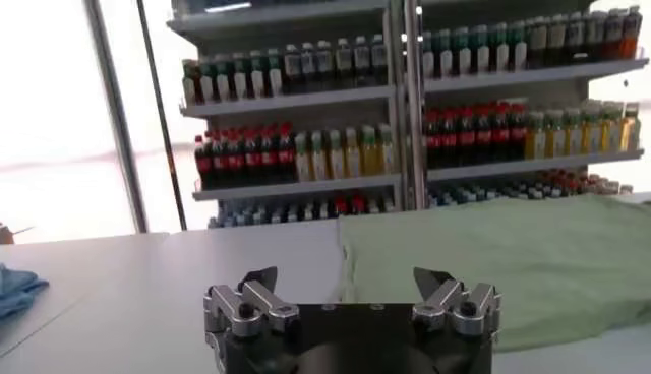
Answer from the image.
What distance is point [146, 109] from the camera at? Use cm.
about 195.5 cm
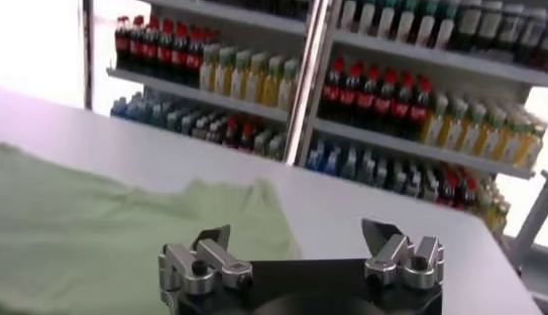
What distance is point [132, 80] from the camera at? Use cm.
about 154.7 cm
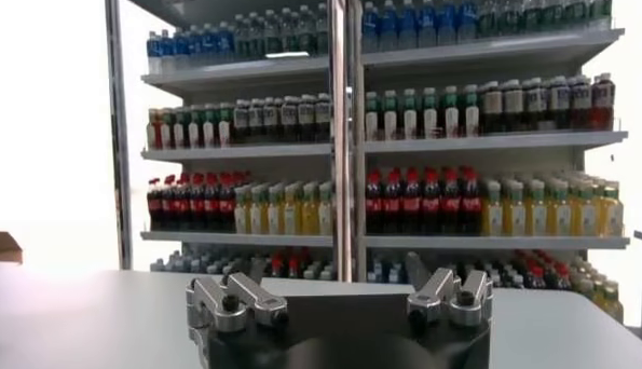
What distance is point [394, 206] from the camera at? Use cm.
about 132.4 cm
